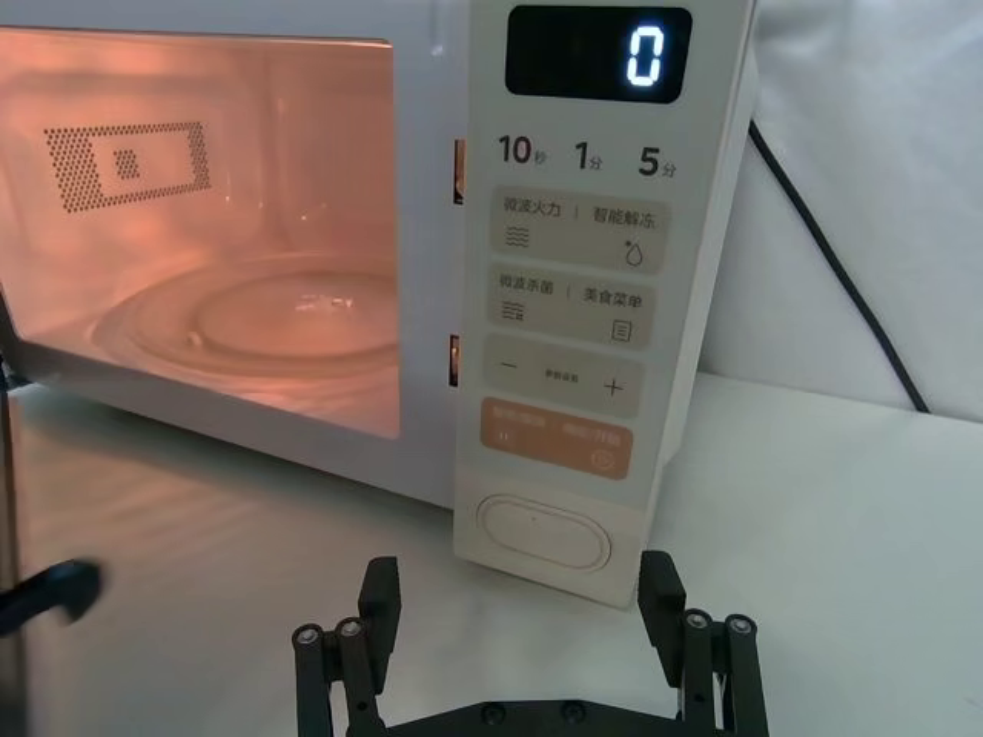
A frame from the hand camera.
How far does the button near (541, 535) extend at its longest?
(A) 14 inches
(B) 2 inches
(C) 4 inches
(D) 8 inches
B
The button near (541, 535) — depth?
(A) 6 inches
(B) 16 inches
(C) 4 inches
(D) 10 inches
D
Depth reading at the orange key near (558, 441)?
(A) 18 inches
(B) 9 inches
B
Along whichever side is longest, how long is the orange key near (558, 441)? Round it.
2 inches
